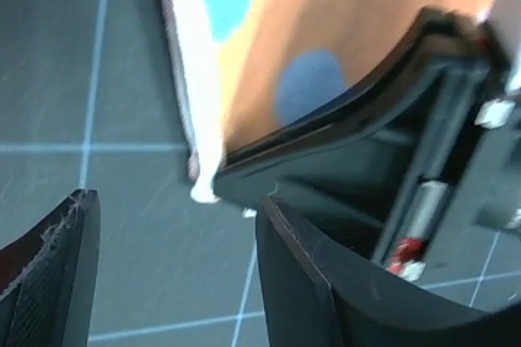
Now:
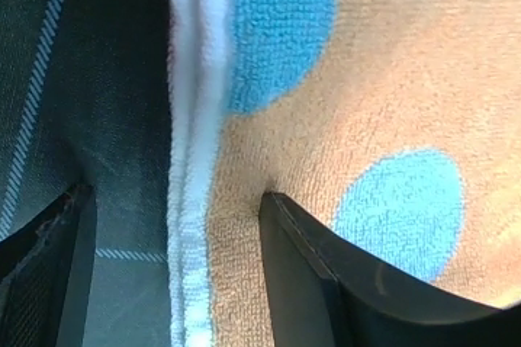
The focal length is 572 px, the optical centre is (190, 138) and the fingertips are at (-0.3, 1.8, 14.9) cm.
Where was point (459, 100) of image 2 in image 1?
[326, 16]
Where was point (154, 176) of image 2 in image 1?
[169, 89]
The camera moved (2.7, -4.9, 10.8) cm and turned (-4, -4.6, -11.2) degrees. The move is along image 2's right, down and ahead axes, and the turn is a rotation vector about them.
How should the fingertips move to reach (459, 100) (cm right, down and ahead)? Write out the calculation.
Same point in image 1: (326, 16)
Lens distortion: small
With the camera's turn undone = (326, 16) rotated by (4, 4.6, 11.2) degrees = (404, 5)
Shift in y = 5 − 100 = -95 px
Pixels from centre = 5 − 138 = -133 px
Depth = (focal length × move down − pixels from centre × move ahead) / shift = (572 × (-4.9) − (-133) × 10.8) / (-95) = (-2802.8 − (-1436.4)) / (-95) = -1366.4 / (-95) = 14.4 cm
Right of the camera = (x − centre x) × depth / focal length = (459 − 190) × 14.4 / 572 = 6.8 cm
Down from the camera = (y − centre y) × depth / focal length = (100 − 138) × 14.4 / 572 = -1.0 cm
Offset = (right, down, depth) − fingertips = (6.8, -1.0, 14.4) − (-0.3, 1.8, 14.9) = (7.1, -2.8, -0.5) cm
Is that point where the fingertips would close? no
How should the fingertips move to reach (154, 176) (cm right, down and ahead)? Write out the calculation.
Same point in image 1: (169, 89)
Lens distortion: small
With the camera's turn undone = (169, 89) rotated by (4, 4.6, 11.2) degrees = (229, 50)
Shift in y = 50 − 176 = -126 px
Pixels from centre = 50 − 138 = -88 px
Depth = (focal length × move down − pixels from centre × move ahead) / shift = (572 × (-4.9) − (-88) × 10.8) / (-126) = (-2802.8 − (-950.4)) / (-126) = -1852.4 / (-126) = 14.7 cm
Right of the camera = (x − centre x) × depth / focal length = (154 − 190) × 14.7 / 572 = -0.9 cm
Down from the camera = (y − centre y) × depth / focal length = (176 − 138) × 14.7 / 572 = 1.0 cm
Offset = (right, down, depth) − fingertips = (-0.9, 1.0, 14.7) − (-0.3, 1.8, 14.9) = (-0.6, -0.8, -0.2) cm
Is that point where the fingertips would close? maybe
